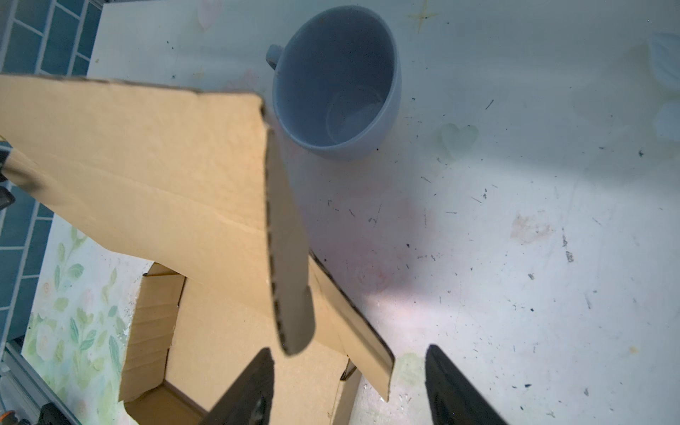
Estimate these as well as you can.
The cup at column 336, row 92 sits 10.3 in from the gripper's fingertips.
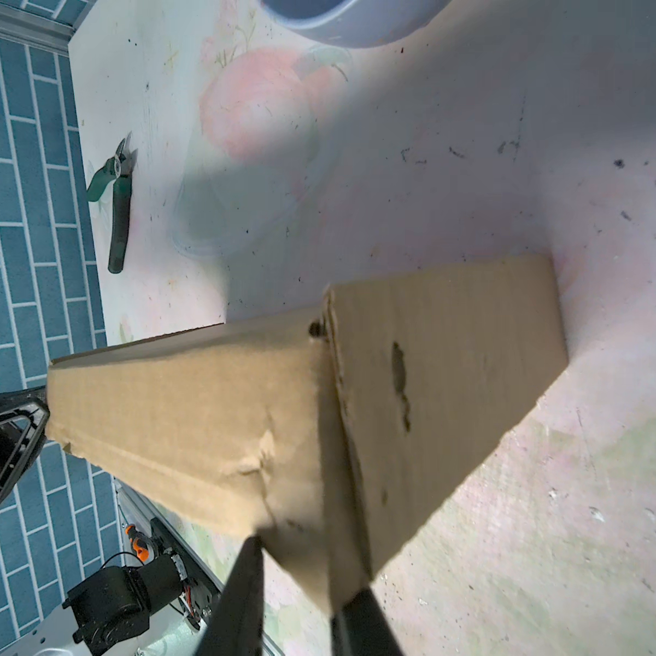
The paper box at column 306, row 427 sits 1.6 in from the gripper's fingertips.
